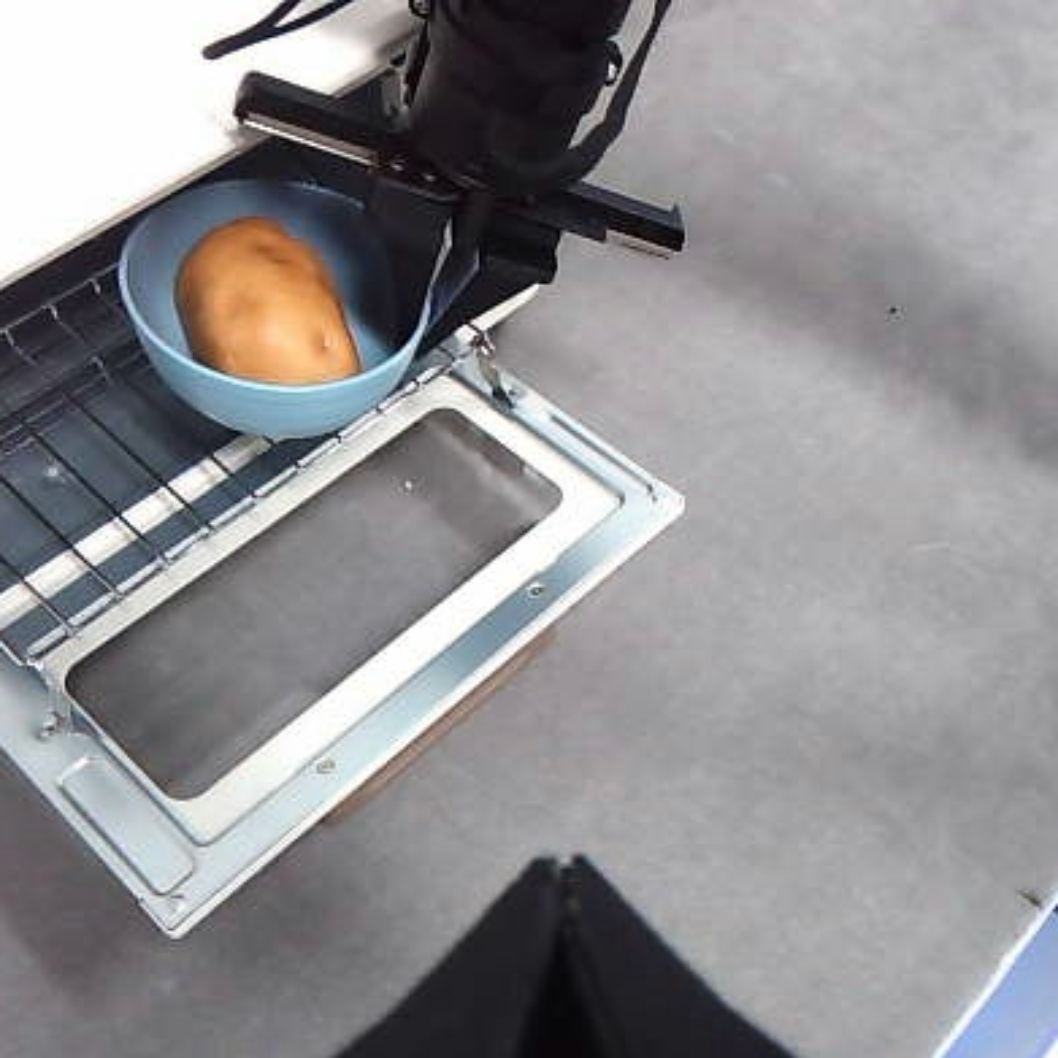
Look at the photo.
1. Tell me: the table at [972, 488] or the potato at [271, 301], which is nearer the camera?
potato
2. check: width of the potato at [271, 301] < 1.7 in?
no
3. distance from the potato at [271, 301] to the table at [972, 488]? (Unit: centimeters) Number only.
36.0
